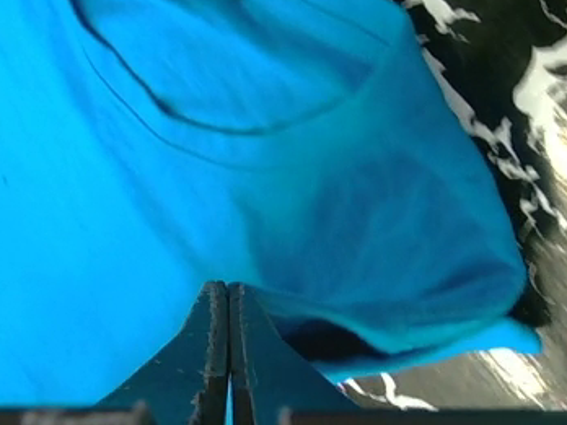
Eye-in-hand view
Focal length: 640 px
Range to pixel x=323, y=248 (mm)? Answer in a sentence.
Seen from the camera, pixel x=323, y=248 lies at a depth of 255 millimetres.
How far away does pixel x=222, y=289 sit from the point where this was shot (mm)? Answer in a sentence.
The camera sees pixel x=222, y=289 at a depth of 141 millimetres.
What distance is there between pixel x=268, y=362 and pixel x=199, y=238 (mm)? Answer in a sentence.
Measured in 3D, the distance from pixel x=268, y=362 to pixel x=199, y=238 is 208 millimetres.
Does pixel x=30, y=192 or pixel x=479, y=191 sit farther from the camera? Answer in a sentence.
Of pixel x=30, y=192 and pixel x=479, y=191, the more distant from the viewpoint is pixel x=30, y=192.
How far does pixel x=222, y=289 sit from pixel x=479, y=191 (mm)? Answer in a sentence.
distance from pixel x=479, y=191 to pixel x=222, y=289 is roughly 97 millimetres
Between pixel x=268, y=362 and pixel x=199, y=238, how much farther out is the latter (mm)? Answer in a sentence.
The depth of pixel x=199, y=238 exceeds that of pixel x=268, y=362 by 205 millimetres.
